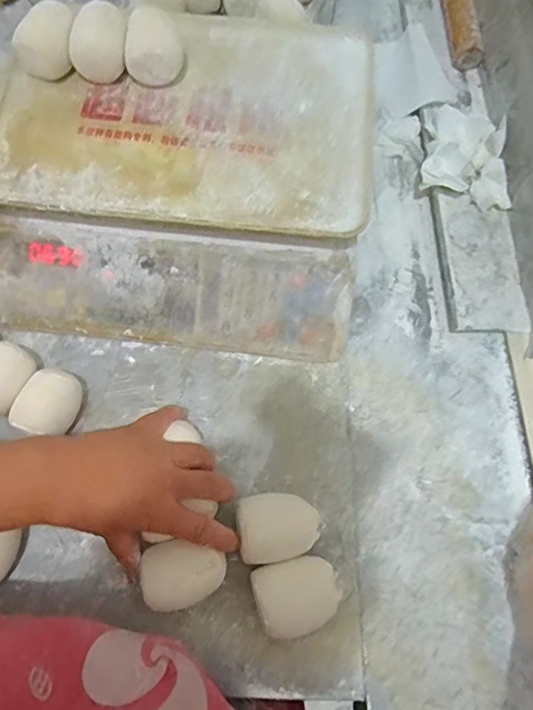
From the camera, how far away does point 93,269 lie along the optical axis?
446 mm

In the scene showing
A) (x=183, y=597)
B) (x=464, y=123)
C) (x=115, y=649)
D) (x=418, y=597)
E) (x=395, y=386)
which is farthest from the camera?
(x=464, y=123)

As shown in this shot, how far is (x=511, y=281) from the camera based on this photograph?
1.770ft

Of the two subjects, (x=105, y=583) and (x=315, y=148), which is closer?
(x=105, y=583)

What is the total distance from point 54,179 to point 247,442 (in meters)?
0.28

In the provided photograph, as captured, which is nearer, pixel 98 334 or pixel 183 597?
pixel 183 597

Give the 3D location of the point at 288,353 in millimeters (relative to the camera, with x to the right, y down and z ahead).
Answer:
(19, -1, 483)

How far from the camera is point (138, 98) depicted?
46.3cm

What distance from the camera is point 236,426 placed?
0.47m

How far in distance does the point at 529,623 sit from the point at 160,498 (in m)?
0.32

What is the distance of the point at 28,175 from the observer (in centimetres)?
42.6

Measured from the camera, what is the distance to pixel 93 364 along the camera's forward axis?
0.47m

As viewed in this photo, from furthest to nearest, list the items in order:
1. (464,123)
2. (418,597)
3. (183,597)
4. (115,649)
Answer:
(464,123)
(418,597)
(183,597)
(115,649)

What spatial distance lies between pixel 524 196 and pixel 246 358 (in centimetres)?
33.6

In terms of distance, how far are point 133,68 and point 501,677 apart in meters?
0.59

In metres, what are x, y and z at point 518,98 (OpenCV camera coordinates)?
(0.259, -0.266, 0.565)

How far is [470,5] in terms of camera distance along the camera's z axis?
63.6cm

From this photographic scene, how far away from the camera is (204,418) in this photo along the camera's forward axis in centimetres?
46.4

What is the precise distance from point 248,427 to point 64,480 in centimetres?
18.0

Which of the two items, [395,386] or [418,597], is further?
[395,386]

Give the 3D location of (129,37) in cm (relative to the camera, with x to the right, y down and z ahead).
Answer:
(-12.1, -27.7, 44.5)

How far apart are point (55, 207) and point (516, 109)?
480 millimetres

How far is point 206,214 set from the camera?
42.4 cm
